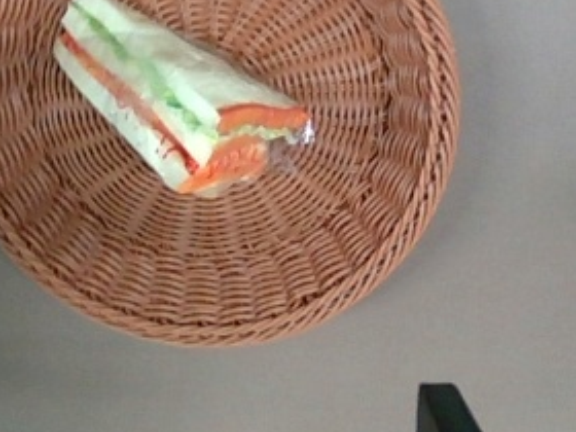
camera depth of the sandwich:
16.5 inches
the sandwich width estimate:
2.7 inches
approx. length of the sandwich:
5.6 inches
